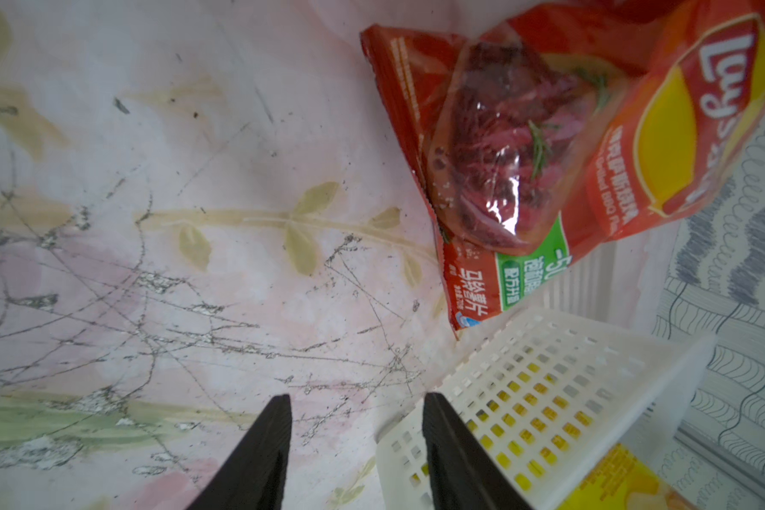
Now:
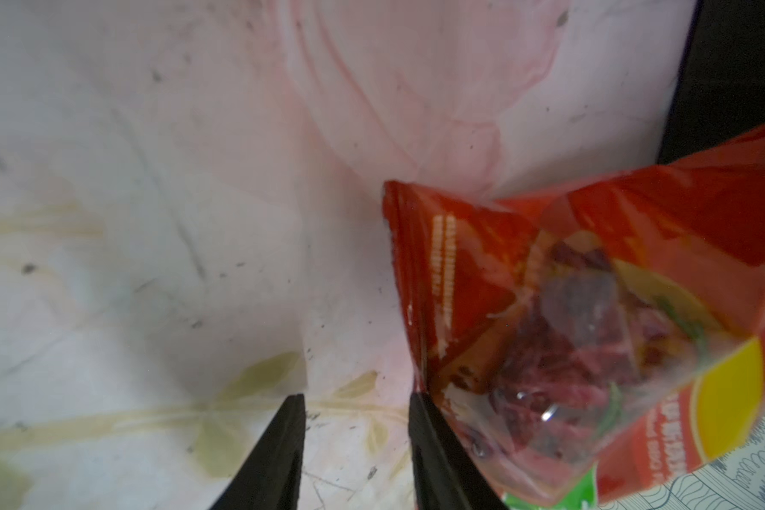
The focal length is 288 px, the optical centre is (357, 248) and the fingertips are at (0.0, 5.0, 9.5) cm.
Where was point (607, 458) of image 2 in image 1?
[568, 210]
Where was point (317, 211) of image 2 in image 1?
[329, 74]
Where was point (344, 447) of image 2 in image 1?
[386, 273]
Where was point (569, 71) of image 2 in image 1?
out of view
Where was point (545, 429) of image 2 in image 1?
[499, 177]
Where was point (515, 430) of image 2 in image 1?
[480, 185]
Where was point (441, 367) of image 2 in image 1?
[426, 158]
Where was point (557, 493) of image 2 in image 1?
[530, 240]
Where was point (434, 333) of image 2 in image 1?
[414, 131]
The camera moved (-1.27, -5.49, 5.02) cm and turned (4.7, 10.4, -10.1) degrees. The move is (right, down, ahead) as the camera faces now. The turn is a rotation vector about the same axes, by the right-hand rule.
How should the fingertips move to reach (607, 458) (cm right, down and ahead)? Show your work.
Same point in image 1: (568, 210)
Lens distortion: small, but non-square pixels can throw off triangulation
Estimated depth ≈ 9.5 cm
Right of the camera ≈ 8.3 cm
Down from the camera ≈ 6.5 cm
Offset = (right, down, depth) − fingertips = (8.3, 6.5, 9.5) − (0.0, 5.0, 9.5) = (8.3, 1.5, 0.0) cm
If I closed now, would that point be between the fingertips? no
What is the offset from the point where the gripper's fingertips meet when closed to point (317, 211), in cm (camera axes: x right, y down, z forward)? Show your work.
Same point in image 1: (329, 74)
Lens distortion: small, but non-square pixels can throw off triangulation
Estimated depth ≈ 7.8 cm
Right of the camera = (x − centre x) × depth / focal length = (317 − 357) × 7.8 / 288 = -1.1 cm
Down from the camera = (y − centre y) × depth / focal length = (211 − 248) × 7.8 / 288 = -1.0 cm
Offset = (right, down, depth) − fingertips = (-1.1, -1.0, 7.8) − (0.0, 5.0, 9.5) = (-1.1, -6.0, -1.7) cm
If I closed now, would that point be between the fingertips? no
